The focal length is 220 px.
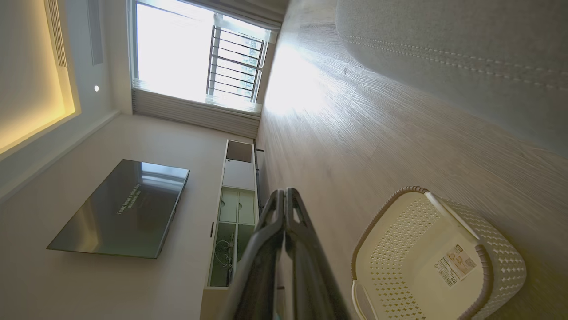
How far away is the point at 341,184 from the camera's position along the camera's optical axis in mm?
948

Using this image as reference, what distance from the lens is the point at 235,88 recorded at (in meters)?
3.615

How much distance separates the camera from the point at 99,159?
2352mm

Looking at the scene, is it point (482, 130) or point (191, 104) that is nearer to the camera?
point (482, 130)

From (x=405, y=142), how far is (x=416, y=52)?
1.597 ft

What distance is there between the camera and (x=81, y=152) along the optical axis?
237.7 cm

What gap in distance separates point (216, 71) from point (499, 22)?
3.759 metres

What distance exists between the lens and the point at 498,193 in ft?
1.316

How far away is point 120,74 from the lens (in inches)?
119.32

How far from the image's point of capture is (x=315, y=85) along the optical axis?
56.37 inches

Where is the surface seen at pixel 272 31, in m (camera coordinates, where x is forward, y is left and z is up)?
(3.193, 0.164, 1.882)

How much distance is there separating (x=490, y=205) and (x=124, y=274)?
1939 mm

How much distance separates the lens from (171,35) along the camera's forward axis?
310.4 centimetres

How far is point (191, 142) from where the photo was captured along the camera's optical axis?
309.9 centimetres

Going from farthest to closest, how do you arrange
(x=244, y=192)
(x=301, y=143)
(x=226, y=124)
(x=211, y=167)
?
1. (x=226, y=124)
2. (x=211, y=167)
3. (x=244, y=192)
4. (x=301, y=143)

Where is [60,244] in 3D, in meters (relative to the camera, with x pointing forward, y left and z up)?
(1.425, 1.516, -0.575)

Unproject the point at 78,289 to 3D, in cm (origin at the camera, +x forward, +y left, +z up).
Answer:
(130.6, 127.8, -80.8)

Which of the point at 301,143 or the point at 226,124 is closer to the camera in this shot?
the point at 301,143

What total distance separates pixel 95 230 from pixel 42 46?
2.028m

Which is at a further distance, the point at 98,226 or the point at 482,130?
the point at 98,226

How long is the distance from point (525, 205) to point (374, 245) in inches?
11.16

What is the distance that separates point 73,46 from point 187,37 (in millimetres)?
1345

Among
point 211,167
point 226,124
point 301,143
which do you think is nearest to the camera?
point 301,143
